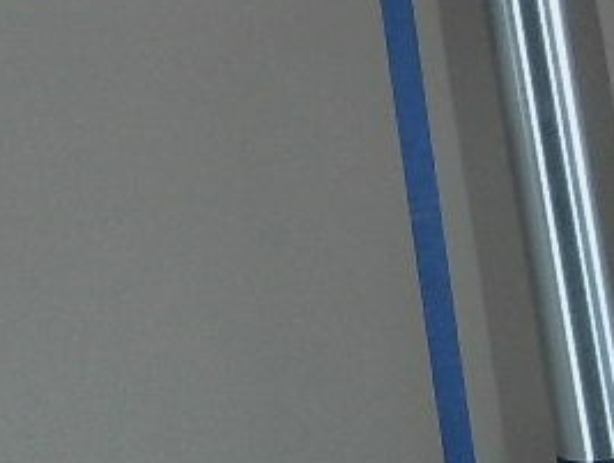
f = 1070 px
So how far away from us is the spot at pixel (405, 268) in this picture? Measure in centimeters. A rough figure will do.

34 centimeters.

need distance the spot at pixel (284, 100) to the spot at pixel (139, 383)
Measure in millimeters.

Roughly 102 millimeters in a straight line.

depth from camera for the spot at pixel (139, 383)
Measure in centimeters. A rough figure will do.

It's roughly 35 centimeters from the lens.

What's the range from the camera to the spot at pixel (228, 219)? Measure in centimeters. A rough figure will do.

Roughly 34 centimeters.

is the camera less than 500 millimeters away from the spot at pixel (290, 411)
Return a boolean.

true

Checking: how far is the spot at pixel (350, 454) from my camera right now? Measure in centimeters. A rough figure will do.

About 35 centimeters from the camera.

